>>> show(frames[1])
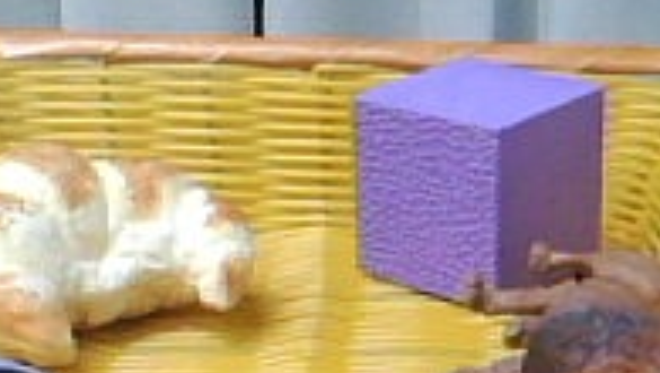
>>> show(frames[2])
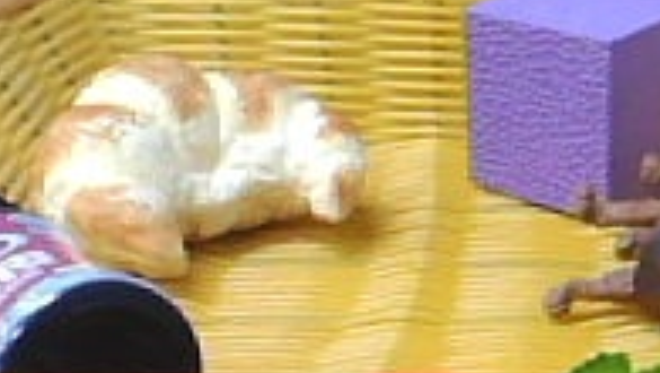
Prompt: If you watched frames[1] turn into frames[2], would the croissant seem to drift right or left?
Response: right

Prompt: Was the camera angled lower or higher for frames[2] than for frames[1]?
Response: lower

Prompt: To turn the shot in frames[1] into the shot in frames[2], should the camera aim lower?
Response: yes

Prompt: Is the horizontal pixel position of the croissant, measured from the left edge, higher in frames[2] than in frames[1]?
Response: yes

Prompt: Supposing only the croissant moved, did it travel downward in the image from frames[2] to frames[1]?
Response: yes

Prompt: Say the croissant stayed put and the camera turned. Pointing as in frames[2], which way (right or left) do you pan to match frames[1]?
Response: right

